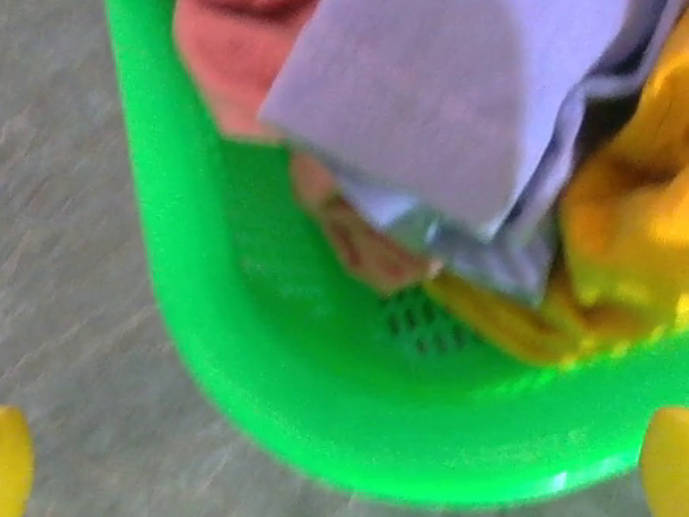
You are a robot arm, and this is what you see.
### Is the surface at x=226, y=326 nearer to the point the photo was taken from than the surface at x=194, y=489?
yep

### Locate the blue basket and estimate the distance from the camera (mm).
no blue basket in this image

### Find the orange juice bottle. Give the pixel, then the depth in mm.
not in the image

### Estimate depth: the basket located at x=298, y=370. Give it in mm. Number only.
128

